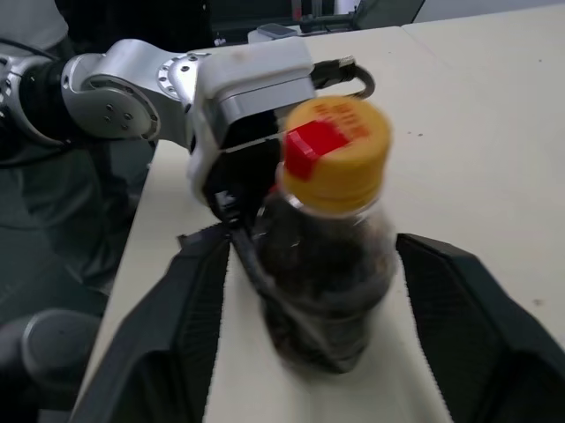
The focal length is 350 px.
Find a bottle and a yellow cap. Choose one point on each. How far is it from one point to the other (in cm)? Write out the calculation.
Bottle: pixel (324, 235), depth ≈ 10.1 cm
Yellow cap: pixel (338, 136), depth ≈ 8.4 cm
Difference across the image ≈ 2.5 cm
Depth difference = 10.1 − 8.4 = 1.7 cm
Total distance = √(difference across the image² + depth difference²) = √(2.5² + 1.7²) = 3.0 cm
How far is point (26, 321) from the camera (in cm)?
27.2
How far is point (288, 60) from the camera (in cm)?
13.2
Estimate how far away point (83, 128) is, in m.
0.246
